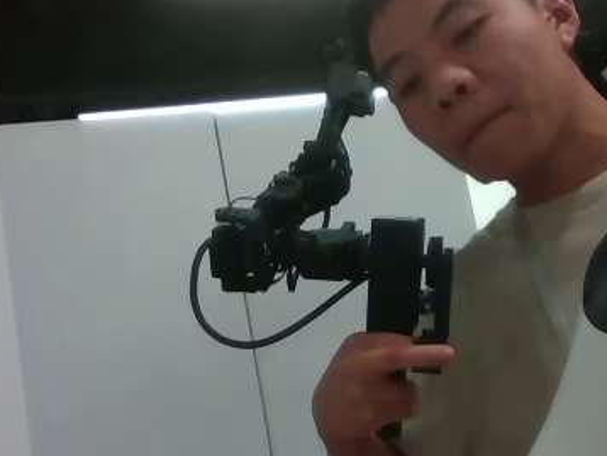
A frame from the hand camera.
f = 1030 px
1. How much farther off is the surface at column 192, row 124 than the surface at column 492, row 348? No need to be exact.
62 cm
2. what is distance of the beige T-shirt at column 501, row 228 to the camera
No need to be exact.
94 cm
3. Find the depth of the surface at column 160, row 422. No need to be exact.
136 cm
4. Could you check if the surface at column 246, row 168 is closer to the camera than 90 cm?
No
5. The surface at column 246, row 168 and the beige T-shirt at column 501, row 228: distance? No need to be exact.
64 cm
6. Give the depth of the surface at column 321, row 251 relative to the camera. No need to be exact.
79 cm
7. At what distance from the camera does the surface at column 545, row 155 appear? No need to be exact.
87 cm
